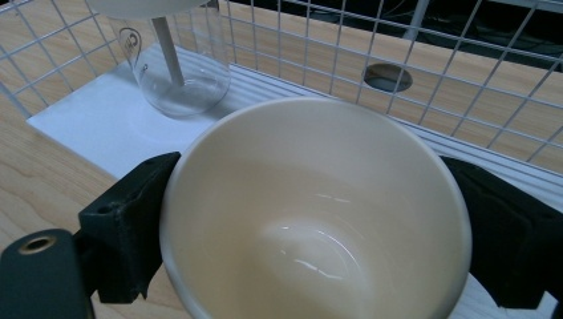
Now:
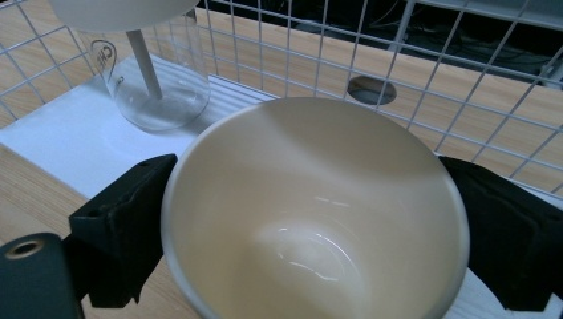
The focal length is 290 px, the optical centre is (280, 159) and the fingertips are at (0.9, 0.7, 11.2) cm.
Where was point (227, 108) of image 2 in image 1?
[246, 94]
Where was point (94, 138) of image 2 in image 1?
[121, 123]
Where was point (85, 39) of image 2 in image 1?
[114, 26]
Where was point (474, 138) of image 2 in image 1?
[491, 123]
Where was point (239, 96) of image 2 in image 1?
[257, 83]
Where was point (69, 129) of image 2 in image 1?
[97, 115]
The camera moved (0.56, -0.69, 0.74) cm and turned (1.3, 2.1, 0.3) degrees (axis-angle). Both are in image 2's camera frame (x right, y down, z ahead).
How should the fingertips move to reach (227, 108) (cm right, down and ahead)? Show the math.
Same point in image 1: (246, 94)
Lens distortion: small
Without the rotation = (246, 94) rotated by (-1.3, -2.1, -0.3) degrees = (235, 101)
Shift in x = 235 − 227 = 8 px, too small to triangulate
Estimated depth ≈ 24.2 cm
Right of the camera = (x − centre x) × depth / focal length = (227 − 280) × 24.2 / 290 = -4.4 cm
Down from the camera = (y − centre y) × depth / focal length = (108 − 159) × 24.2 / 290 = -4.3 cm
From the fingertips = (right, down, depth) − fingertips = (-4.4, -4.3, 24.2) − (0.9, 0.7, 11.2) = (-5.3, -5.0, 13.0) cm
Between the fingers? no
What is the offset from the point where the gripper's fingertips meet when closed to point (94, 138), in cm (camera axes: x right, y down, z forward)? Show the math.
Same point in image 1: (121, 123)
Lens distortion: small
Without the rotation = (121, 123) rotated by (-1.3, -2.1, -0.3) degrees = (107, 130)
Shift in x = 107 − 94 = 13 px
Pixels from centre = 107 − 280 = -173 px
Depth = (focal length × move right − pixels from centre × move ahead) / shift = (290 × 0.56 − (-173) × 0.74) / 13 = (162.4 − (-128.02)) / 13 = 290.42 / 13 = 22.3 cm
Right of the camera ≈ -14.5 cm
Down from the camera ≈ -1.6 cm
From the fingertips = (right, down, depth) − fingertips = (-14.5, -1.6, 22.3) − (0.9, 0.7, 11.2) = (-15.4, -2.3, 11.1) cm
Between the fingers? no
